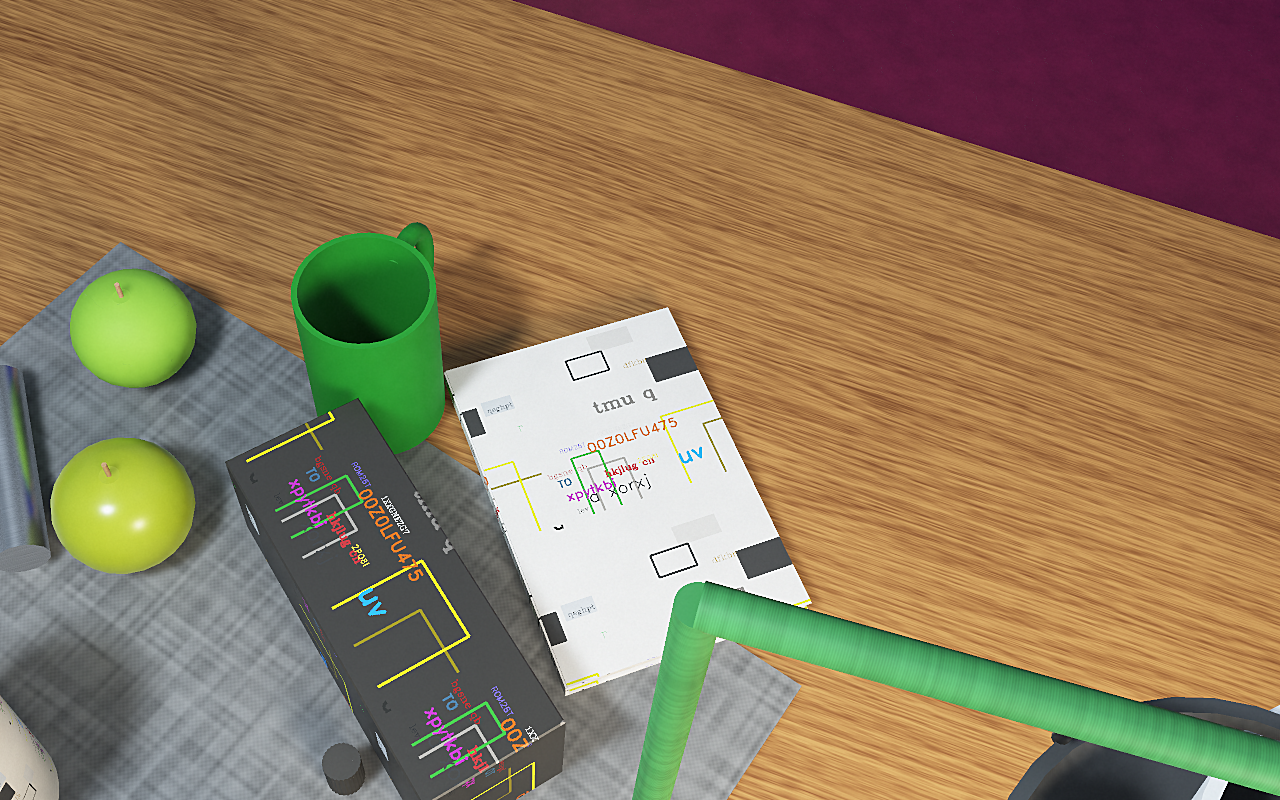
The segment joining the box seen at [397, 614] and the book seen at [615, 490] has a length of one hundred fifty-four millimetres.
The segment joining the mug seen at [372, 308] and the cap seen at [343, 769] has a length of two hundred forty-seven millimetres.
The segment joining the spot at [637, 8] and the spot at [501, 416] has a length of one thousand six hundred twenty-nine millimetres.
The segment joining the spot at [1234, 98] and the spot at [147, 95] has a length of one thousand eight hundred sixty millimetres.
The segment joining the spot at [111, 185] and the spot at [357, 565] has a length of three hundred thirty-nine millimetres.
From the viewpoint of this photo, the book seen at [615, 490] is seven hundred eighty-one millimetres away.
